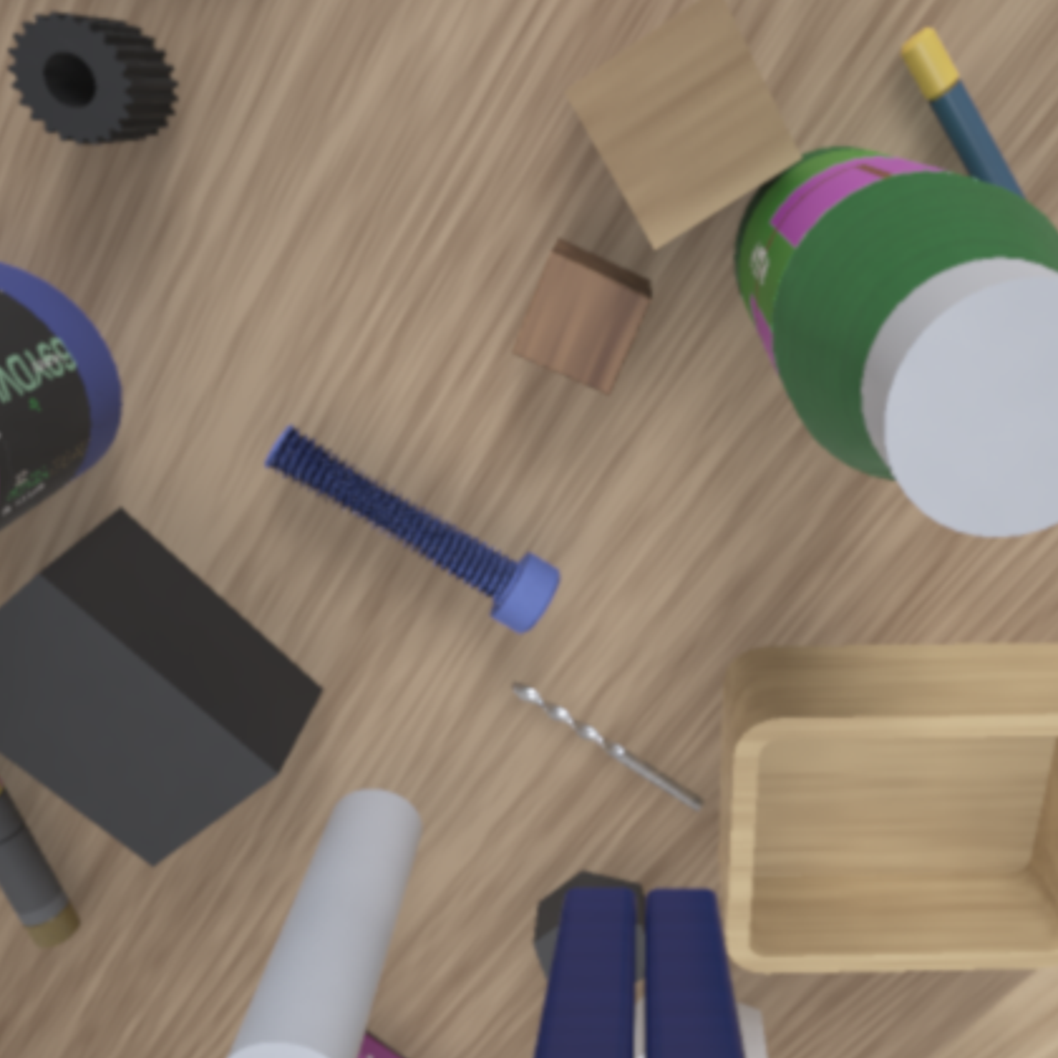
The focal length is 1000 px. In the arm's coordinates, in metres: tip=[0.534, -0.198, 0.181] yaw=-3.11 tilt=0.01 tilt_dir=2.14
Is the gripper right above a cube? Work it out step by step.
Cube: pixel (583, 316)
Going straight down, the gripper lands at: (640, 531)
Error right in the image ≈ -0.012 m
Error up in the image ≈ 0.057 m
Image right, in the arm's axes = (cos(yaw), sin(yaw)) = (cos(-3.11), sin(-3.11)) = (-1.000, -0.032)
Image up, in the arm's axes = (-sin(yaw), cos(yaw)) = (0.032, -1.000)
Move = error right × image right + error up × image up = -0.012 × (-1.000, -0.032) + 0.057 × (0.032, -1.000) = (0.014, -0.057) m
Goal = tip + move = (0.534, -0.198) + (0.014, -0.057) = (0.548, -0.255) m
Length of the move = √(0.014² + (-0.057)²) = 0.059 m
Lined up (within 0.02 m)? 0.059 ≥ 0.02, so no
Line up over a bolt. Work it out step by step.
Bolt: pixel (454, 550)
Going straight down, the gripper lands at: (640, 531)
Error right in the image ≈ -0.044 m
Error up in the image ≈ 0.001 m
Image right, in the arm's axes = (cos(yaw), sin(yaw)) = (cos(-3.11), sin(-3.11)) = (-1.000, -0.032)
Image up, in the arm's axes = (-sin(yaw), cos(yaw)) = (0.032, -1.000)
Move = error right × image right + error up × image up = -0.044 × (-1.000, -0.032) + 0.001 × (0.032, -1.000) = (0.044, 0.000) m
Goal = tip + move = (0.534, -0.198) + (0.044, 0.000) = (0.578, -0.198) m
Length of the move = √(0.044² + 0.000²) = 0.044 m
Lined up before the move (within 0.02 m)? 0.044 ≥ 0.02, so no
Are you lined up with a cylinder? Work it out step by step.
Cylinder: pixel (326, 966)
Going straight down, the gripper lands at: (640, 531)
Error right in the image ≈ -0.072 m
Error up in the image ≈ -0.080 m
Image right, in the arm's axes = (cos(yaw), sin(yaw)) = (cos(-3.11), sin(-3.11)) = (-1.000, -0.032)
Image up, in the arm's axes = (-sin(yaw), cos(yaw)) = (0.032, -1.000)
Move = error right × image right + error up × image up = -0.072 × (-1.000, -0.032) + (-0.080) × (0.032, -1.000) = (0.069, 0.082) m
Goal = tip + move = (0.534, -0.198) + (0.069, 0.082) = (0.603, -0.116) m
Length of the move = √(0.069² + 0.082²) = 0.107 m
Lined up (within 0.02 m)? 0.107 ≥ 0.02, so no
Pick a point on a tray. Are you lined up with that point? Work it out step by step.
Tray: pixel (918, 809)
Going straight down, the gripper lands at: (640, 531)
Error right in the image ≈ 0.079 m
Error up in the image ≈ -0.085 m
Image right, in the arm's axes = (cos(yaw), sin(yaw)) = (cos(-3.11), sin(-3.11)) = (-1.000, -0.032)
Image up, in the arm's axes = (-sin(yaw), cos(yaw)) = (0.032, -1.000)
Move = error right × image right + error up × image up = 0.079 × (-1.000, -0.032) + (-0.085) × (0.032, -1.000) = (-0.082, 0.082) m
Goal = tip + move = (0.534, -0.198) + (-0.082, 0.082) = (0.452, -0.116) m
Length of the move = √((-0.082)² + 0.082²) = 0.116 m
Lined up (within 0.02 m)? 0.116 ≥ 0.02, so no
